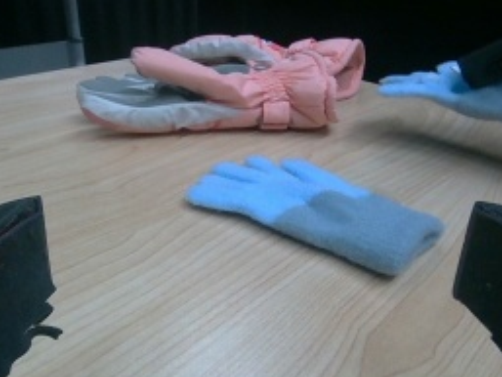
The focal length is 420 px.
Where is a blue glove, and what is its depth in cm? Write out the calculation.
Position in the image: (290, 196)
Edge pixels: (213, 169), (426, 247)
Span in the image = sqrt((426 - 213)^2 + (247 - 169)^2) = 227 px
True span: about 12.9 cm
Depth = focal length * true span / span in the image = 420 * 12.9 / 227 = 23.9 cm
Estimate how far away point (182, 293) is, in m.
0.19
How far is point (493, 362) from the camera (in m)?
0.16
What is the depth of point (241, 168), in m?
0.27
